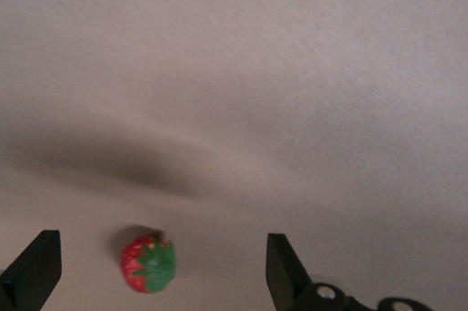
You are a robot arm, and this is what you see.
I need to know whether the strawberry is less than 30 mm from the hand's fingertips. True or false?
False.
